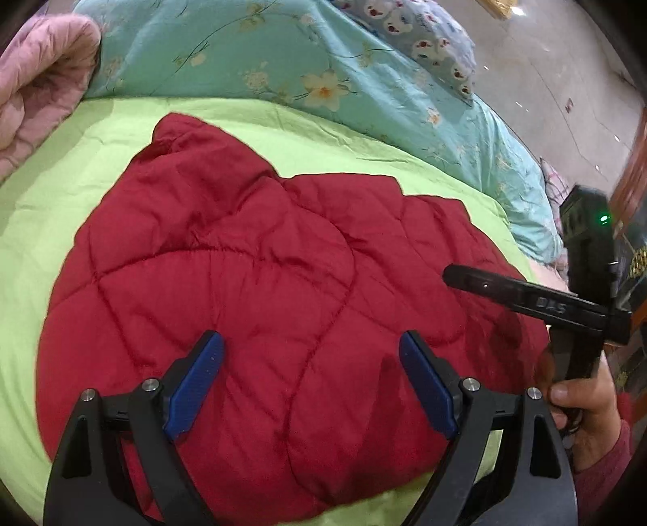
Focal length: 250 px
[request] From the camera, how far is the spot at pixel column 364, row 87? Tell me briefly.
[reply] The distance from the camera to the spot at pixel column 364, row 87 is 17.8 in.
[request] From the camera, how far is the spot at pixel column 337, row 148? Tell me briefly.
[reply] The distance from the camera to the spot at pixel column 337, row 148 is 20.8 in.
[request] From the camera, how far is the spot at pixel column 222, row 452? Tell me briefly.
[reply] The distance from the camera to the spot at pixel column 222, row 452 is 3.2 in.
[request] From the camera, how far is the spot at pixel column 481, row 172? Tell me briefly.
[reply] The distance from the camera to the spot at pixel column 481, row 172 is 27.9 in.
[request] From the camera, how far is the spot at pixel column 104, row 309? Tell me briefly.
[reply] The distance from the camera to the spot at pixel column 104, row 309 is 3.8 in.
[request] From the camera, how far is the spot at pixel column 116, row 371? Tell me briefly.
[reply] The distance from the camera to the spot at pixel column 116, row 371 is 3.3 in.
